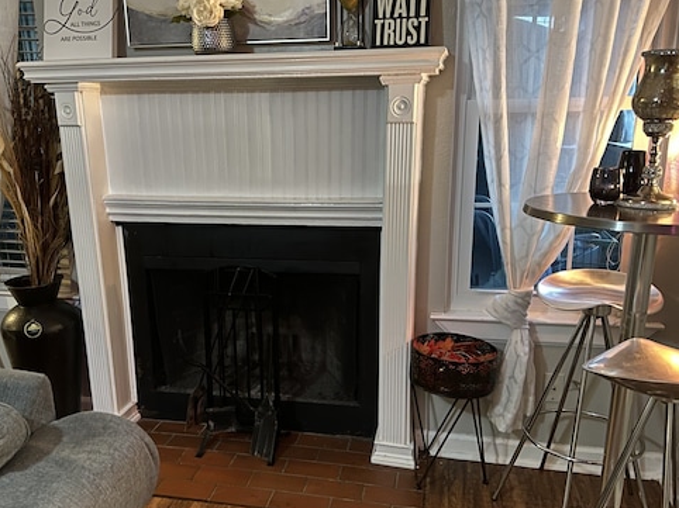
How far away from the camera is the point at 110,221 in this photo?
268 cm

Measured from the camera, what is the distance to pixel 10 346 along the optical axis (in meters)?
2.62

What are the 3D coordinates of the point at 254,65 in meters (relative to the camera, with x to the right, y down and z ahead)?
(-0.30, -0.67, 2.31)

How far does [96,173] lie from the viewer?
8.51ft

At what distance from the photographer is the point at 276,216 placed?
2.54 metres

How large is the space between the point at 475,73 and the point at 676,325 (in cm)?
118

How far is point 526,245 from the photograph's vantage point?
233 centimetres

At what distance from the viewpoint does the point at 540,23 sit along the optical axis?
86.8 inches

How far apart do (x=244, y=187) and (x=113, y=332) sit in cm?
86

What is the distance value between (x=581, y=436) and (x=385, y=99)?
59.8 inches

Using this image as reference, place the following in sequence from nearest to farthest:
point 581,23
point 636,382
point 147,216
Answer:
point 636,382
point 581,23
point 147,216

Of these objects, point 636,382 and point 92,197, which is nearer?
point 636,382

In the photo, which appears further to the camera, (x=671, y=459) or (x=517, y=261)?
(x=517, y=261)

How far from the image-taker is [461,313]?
255 cm

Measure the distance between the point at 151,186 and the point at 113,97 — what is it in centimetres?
38

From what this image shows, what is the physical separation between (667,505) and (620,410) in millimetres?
355

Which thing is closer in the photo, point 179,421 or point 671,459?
point 671,459

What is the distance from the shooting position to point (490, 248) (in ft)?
8.39

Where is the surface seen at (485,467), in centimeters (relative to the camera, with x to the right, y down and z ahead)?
(57, 84, 252)

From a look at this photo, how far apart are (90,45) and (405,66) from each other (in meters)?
1.22

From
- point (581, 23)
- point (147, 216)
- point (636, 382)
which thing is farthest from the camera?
point (147, 216)

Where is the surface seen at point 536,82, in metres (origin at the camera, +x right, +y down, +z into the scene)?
(0.66, -0.58, 2.25)

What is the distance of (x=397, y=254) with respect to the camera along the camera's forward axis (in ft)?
7.85
